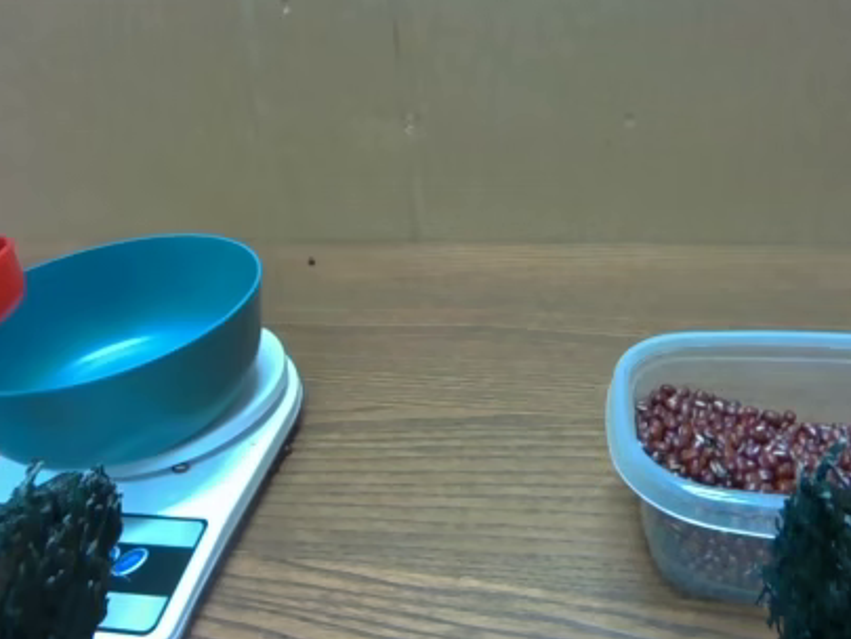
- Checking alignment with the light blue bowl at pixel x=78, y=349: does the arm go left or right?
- left
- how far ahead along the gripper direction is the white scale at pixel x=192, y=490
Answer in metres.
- 0.187 metres
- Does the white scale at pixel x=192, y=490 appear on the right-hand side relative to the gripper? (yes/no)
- no
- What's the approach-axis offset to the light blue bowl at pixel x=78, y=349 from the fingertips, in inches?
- 11.1 inches
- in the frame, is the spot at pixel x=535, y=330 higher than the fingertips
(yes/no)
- yes
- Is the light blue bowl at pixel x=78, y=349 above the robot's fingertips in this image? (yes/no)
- yes
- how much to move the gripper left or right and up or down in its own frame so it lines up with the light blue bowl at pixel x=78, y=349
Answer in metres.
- left: 0.232 metres, then down: 0.151 metres
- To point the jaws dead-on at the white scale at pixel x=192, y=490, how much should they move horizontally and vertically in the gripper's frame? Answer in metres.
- left: 0.132 metres, then down: 0.174 metres
